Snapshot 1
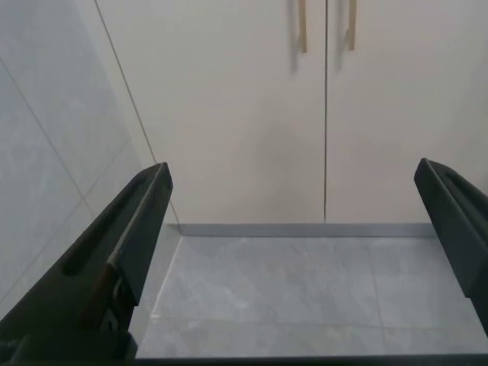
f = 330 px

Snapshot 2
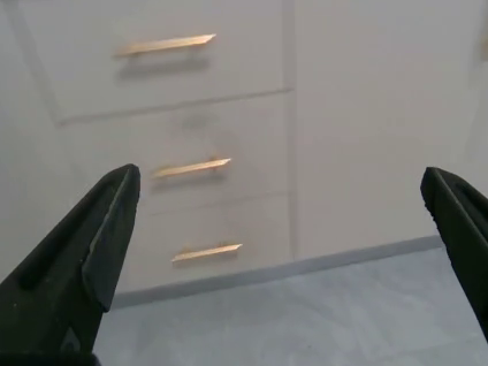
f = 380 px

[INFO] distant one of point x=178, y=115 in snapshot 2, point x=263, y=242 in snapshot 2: Point x=263, y=242 in snapshot 2
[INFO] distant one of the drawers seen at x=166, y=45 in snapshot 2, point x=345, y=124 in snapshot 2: Point x=345, y=124 in snapshot 2
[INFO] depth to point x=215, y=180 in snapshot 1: 846 mm
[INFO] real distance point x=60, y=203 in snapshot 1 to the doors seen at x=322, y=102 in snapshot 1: 519 mm
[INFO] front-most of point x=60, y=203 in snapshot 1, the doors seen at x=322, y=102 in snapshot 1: Point x=60, y=203 in snapshot 1
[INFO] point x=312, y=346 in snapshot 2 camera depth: 849 mm
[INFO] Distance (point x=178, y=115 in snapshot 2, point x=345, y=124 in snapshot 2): 355 mm
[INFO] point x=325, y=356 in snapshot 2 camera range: 835 mm
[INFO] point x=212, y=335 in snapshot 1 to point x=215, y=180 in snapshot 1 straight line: 377 mm
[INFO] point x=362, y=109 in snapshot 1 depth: 674 mm
